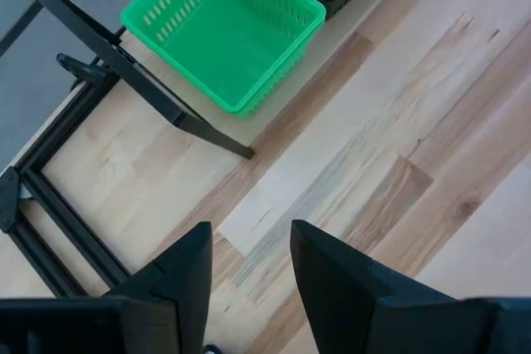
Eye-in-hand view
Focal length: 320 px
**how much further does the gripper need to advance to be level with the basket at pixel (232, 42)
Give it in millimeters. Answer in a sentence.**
The basket at pixel (232, 42) lies ahead of the gripper tips, along the gripper axis, by 258 mm.

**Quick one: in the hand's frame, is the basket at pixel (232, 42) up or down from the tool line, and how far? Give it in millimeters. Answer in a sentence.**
The gripper's vertical error to the basket at pixel (232, 42), expressed in its own frame, is 77 mm up.

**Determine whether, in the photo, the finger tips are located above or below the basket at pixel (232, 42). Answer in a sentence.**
In the photo, the finger tips are below the basket at pixel (232, 42).

